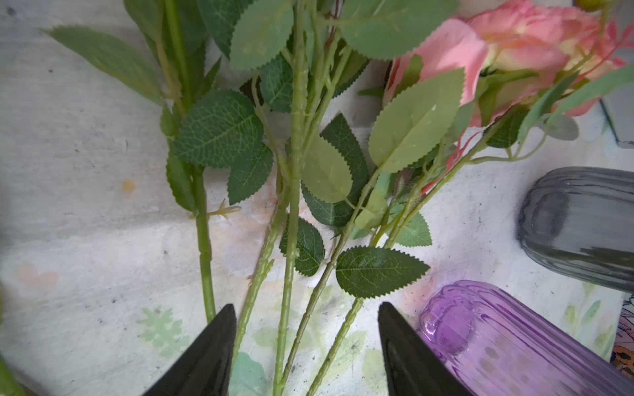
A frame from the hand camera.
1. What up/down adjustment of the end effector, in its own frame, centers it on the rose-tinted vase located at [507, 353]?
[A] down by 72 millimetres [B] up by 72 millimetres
[A]
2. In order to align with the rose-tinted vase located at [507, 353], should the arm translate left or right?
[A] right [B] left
[A]
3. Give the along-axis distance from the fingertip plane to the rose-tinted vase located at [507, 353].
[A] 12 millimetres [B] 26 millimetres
[B]
